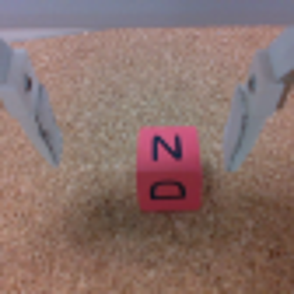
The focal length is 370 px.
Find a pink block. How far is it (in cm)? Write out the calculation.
Position in the image: (169, 166)
Opposite edges: (169, 127), (169, 208)
Size in the image = 208 - 127 = 81 px
Physical size ≈ 4.6 cm
Distance from the camera = focal length · physical size / size in the image = 370 · 4.6 / 81 = 21.0 cm
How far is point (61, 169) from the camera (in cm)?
24.4
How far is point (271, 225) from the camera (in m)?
0.202
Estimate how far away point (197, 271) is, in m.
0.186
